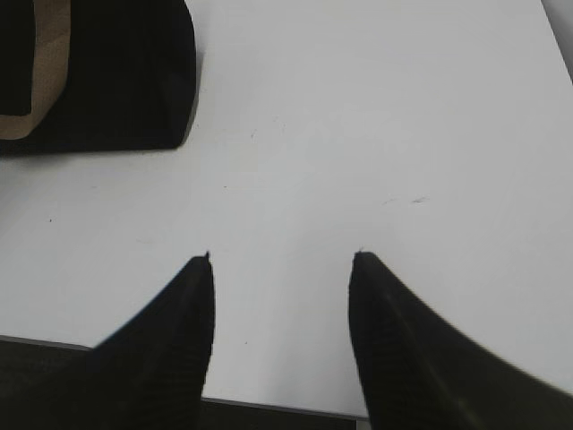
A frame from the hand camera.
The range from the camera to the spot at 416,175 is 39 cm.
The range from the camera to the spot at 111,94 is 38 cm.
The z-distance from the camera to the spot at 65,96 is 38 cm.
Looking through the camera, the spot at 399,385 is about 8 cm away.
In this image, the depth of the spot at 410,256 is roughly 35 cm.
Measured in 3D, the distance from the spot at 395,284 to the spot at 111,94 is 35 cm.
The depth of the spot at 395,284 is 10 cm.
